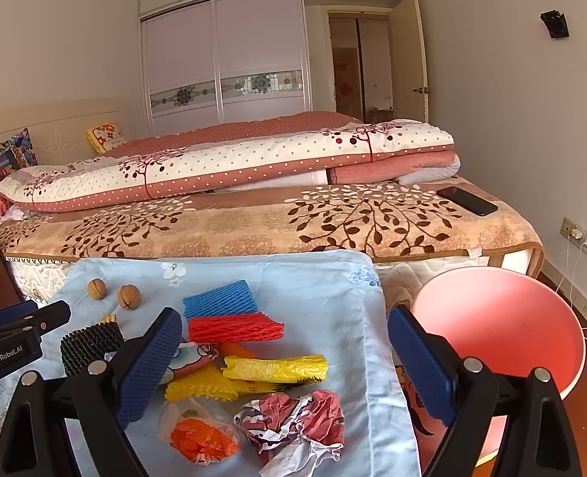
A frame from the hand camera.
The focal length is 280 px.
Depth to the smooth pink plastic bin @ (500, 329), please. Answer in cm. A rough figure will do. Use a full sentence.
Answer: From the lens, the smooth pink plastic bin @ (500, 329) is about 29 centimetres away.
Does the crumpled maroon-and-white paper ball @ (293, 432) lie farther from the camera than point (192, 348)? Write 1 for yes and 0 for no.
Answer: 0
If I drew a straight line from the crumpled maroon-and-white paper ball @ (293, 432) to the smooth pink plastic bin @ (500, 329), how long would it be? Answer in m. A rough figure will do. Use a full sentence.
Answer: The actual distance between the crumpled maroon-and-white paper ball @ (293, 432) and the smooth pink plastic bin @ (500, 329) is close to 0.32 metres.
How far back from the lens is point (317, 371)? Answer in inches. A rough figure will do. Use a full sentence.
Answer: From the viewpoint of this photo, point (317, 371) is 9 inches away.
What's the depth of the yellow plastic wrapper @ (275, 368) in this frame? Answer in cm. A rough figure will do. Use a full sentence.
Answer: The estimated depth of the yellow plastic wrapper @ (275, 368) from the camera is 22 centimetres.
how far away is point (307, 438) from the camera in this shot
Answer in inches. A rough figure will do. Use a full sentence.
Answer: The distance from the camera to point (307, 438) is 6 inches.
